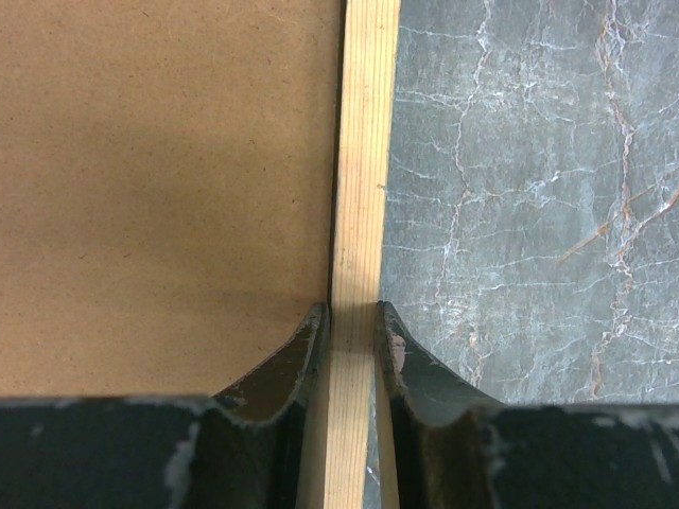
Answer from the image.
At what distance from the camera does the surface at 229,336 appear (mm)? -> The depth is 156 mm.
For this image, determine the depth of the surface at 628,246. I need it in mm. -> Depth: 156 mm.
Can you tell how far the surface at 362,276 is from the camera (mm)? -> Approximately 143 mm.
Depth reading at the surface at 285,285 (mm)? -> Roughly 152 mm from the viewpoint.
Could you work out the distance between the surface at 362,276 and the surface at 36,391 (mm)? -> Close to 121 mm.
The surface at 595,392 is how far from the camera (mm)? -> It's roughly 168 mm from the lens.
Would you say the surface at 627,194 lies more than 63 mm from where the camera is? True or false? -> True
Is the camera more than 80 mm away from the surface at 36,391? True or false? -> True
